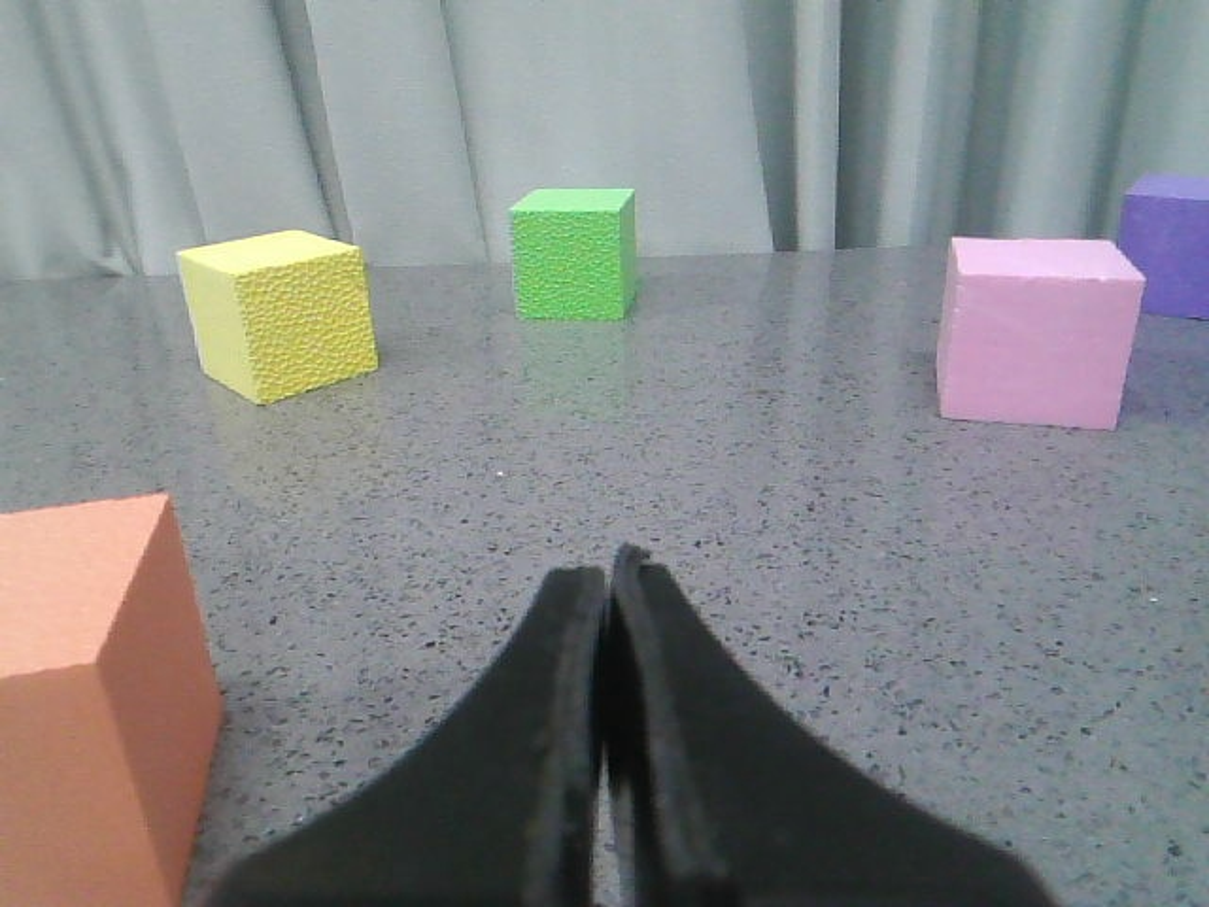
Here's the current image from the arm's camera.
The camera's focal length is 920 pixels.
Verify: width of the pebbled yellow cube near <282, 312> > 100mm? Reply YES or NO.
NO.
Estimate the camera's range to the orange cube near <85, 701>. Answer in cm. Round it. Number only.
15
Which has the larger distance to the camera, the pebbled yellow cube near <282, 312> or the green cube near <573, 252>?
green cube
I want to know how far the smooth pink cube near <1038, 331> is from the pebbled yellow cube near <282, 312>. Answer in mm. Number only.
307
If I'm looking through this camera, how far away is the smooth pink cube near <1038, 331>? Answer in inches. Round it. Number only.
14
